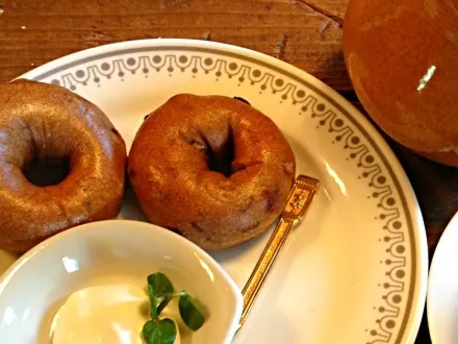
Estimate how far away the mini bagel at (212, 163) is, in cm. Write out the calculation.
Endpoints: (127, 171), (295, 171)
Real size ≈ 7.1 cm
Size in the image = 295 - 127 = 168 px
Focal length ≈ 970 px
Depth = focal length × real size / size in the image = 970 × 7.1 / 168 = 41.0 cm
